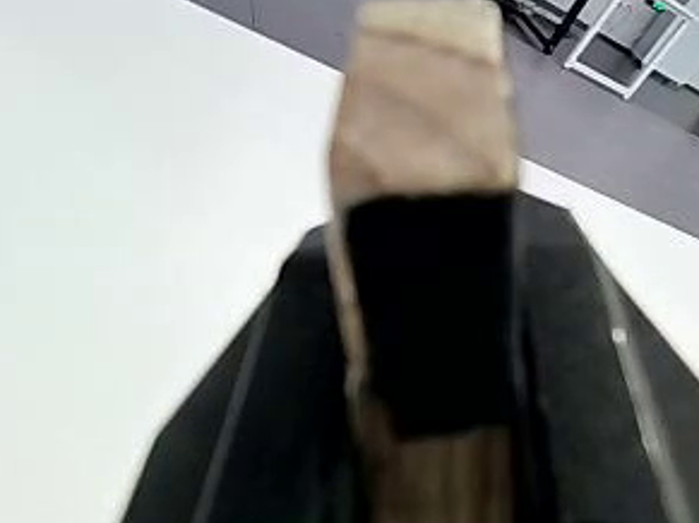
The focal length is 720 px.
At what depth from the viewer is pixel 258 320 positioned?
7.3 centimetres

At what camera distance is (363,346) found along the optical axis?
0.062m

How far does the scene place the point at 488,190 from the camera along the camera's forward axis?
0.057m

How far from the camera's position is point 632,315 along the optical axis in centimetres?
7.0

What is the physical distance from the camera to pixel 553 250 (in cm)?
7.4

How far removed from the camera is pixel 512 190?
57 mm

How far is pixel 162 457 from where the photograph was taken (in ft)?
0.216
